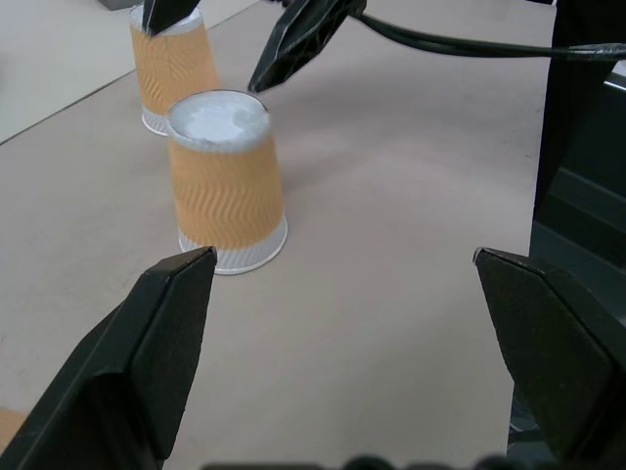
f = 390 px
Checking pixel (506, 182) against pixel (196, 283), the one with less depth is pixel (196, 283).
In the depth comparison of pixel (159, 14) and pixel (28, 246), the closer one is pixel (159, 14).
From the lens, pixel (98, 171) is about 28.7 centimeters away.
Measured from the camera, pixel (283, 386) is 19.1 centimeters away.
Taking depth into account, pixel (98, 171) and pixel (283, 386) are 21.4 centimeters apart.
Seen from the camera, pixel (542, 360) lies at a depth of 7.4 centimeters.
